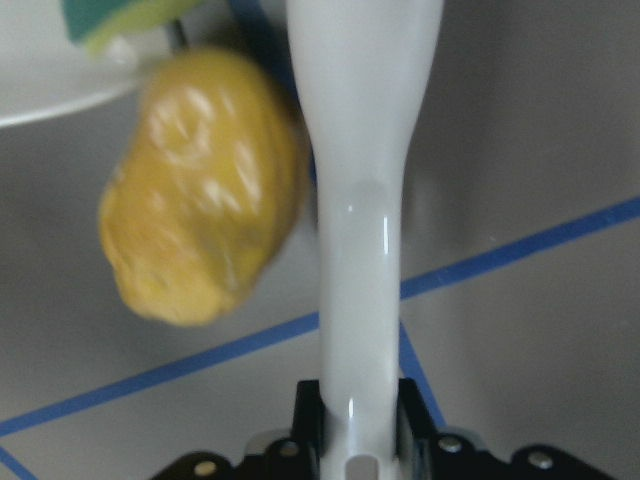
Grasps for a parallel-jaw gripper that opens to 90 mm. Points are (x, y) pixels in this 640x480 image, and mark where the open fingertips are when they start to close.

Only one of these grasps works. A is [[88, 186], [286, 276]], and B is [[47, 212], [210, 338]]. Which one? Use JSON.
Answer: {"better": "A", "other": "slips"}

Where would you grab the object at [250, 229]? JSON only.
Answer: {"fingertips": [[106, 132], [317, 234]]}

